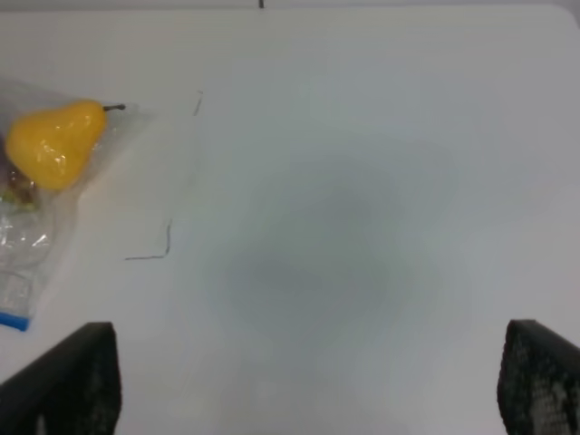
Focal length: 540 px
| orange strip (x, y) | Not in frame. |
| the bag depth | 19.1 inches. |
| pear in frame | Yes. |
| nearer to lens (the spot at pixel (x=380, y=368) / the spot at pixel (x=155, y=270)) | The spot at pixel (x=380, y=368). |
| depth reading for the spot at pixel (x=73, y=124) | 19.7 inches. |
